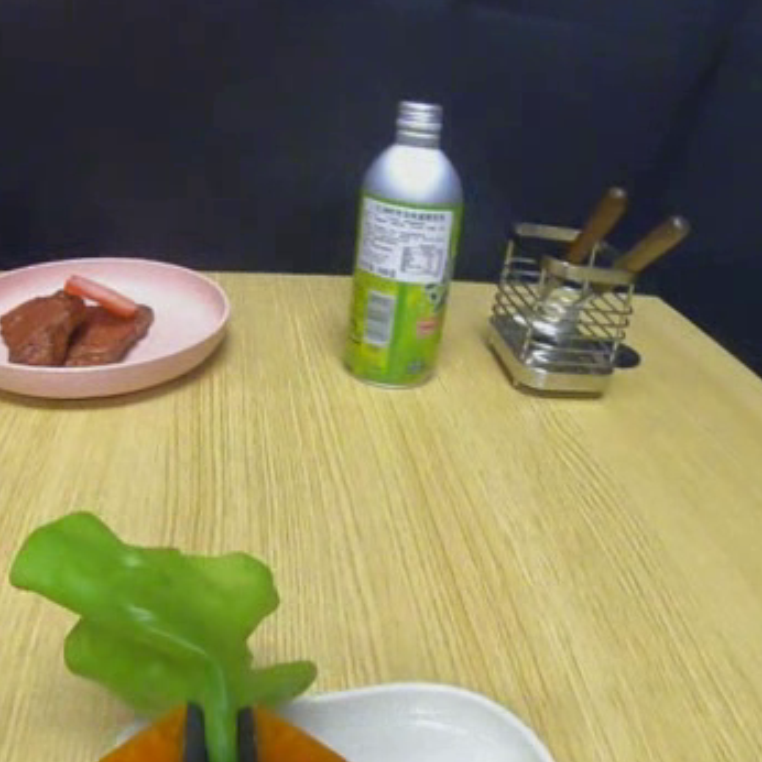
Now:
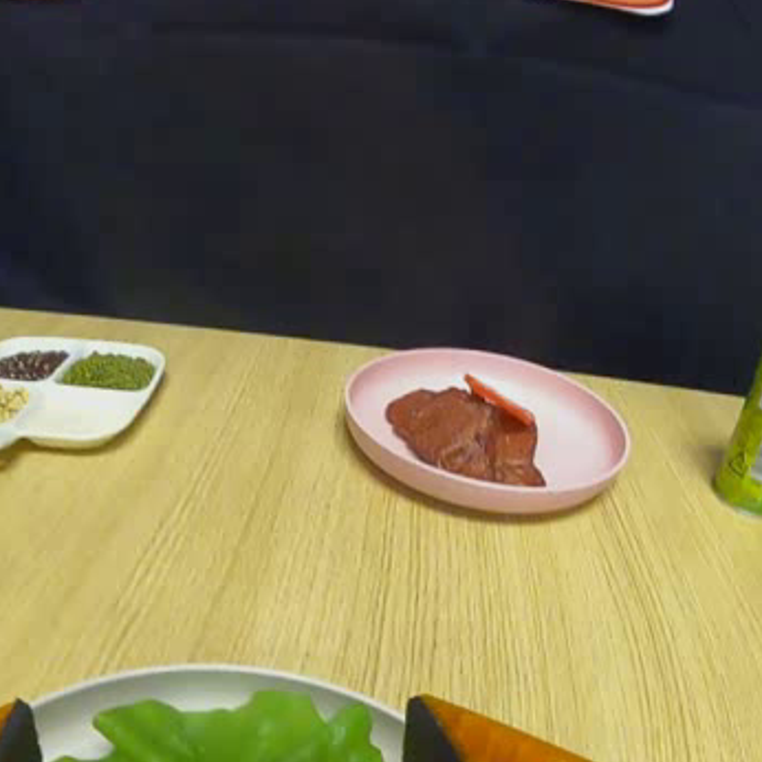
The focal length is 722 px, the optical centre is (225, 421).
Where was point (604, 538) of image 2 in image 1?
[183, 416]
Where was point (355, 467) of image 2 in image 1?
out of view
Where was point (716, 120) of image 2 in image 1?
[367, 10]
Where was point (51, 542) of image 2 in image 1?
out of view
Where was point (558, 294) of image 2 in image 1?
[218, 203]
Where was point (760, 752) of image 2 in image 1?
[309, 638]
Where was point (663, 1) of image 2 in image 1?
out of view
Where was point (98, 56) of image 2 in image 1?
out of view
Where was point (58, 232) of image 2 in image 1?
out of view
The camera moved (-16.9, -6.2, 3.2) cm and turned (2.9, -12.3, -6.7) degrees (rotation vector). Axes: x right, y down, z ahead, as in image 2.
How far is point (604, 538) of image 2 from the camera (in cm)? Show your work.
Same point in image 1: (183, 416)
Lens distortion: too large to triangulate
Depth ≈ 40.3 cm
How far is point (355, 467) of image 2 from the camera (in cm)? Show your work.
Same point in image 1: out of view, so can't triangulate
Depth ≈ 48.2 cm
